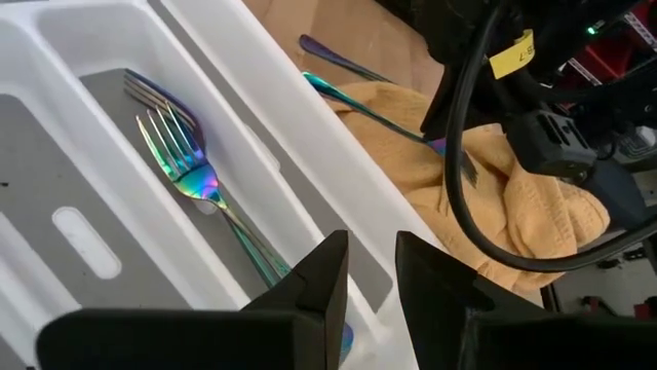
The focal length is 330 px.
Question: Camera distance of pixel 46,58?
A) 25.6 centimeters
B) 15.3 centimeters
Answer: B

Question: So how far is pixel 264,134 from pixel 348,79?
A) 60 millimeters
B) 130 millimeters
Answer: B

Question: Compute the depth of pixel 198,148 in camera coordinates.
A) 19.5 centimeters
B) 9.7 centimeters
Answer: A

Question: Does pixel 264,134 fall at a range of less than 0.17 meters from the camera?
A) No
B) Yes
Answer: A

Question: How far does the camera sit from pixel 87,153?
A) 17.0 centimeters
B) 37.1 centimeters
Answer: A

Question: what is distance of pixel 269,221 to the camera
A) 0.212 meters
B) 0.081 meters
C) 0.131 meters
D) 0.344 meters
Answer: A

